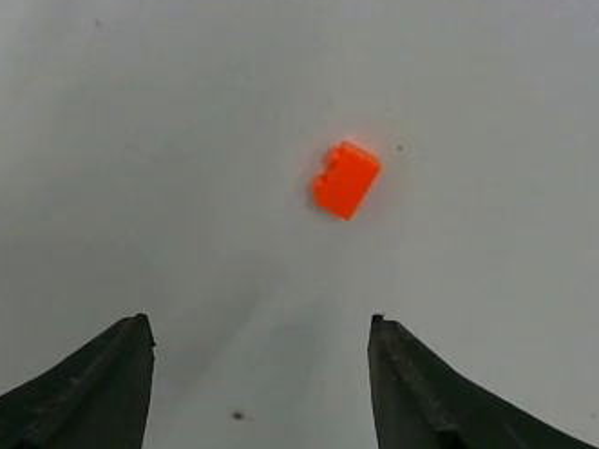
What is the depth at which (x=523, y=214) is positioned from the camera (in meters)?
0.179

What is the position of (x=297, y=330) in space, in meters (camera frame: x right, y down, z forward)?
(-0.001, 0.029, 0.193)

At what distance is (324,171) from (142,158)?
45 mm

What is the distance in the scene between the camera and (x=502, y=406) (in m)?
0.096

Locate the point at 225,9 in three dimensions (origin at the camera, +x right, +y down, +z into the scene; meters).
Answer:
(-0.017, -0.048, 0.161)

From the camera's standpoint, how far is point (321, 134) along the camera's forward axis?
0.172 m

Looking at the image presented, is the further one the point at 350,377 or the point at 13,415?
the point at 350,377

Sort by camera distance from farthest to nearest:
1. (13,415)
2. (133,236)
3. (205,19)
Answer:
(133,236) > (205,19) > (13,415)

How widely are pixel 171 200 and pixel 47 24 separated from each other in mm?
50

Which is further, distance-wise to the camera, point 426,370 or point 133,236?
point 133,236

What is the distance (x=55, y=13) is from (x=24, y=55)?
13 mm

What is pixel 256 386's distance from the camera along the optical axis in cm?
20.0

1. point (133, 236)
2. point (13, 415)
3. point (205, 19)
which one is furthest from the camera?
point (133, 236)

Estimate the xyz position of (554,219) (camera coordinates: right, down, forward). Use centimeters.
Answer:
(6.4, -0.1, 18.0)

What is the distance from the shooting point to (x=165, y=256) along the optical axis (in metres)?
0.184

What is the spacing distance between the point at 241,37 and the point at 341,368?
0.093 metres

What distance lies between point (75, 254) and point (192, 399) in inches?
2.11

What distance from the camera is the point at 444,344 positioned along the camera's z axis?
194mm

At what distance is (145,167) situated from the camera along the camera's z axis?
0.175 metres

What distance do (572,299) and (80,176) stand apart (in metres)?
0.132

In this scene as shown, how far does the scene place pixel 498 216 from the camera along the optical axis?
7.06 inches

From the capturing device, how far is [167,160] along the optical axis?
0.175 m

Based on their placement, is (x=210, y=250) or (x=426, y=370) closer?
(x=426, y=370)
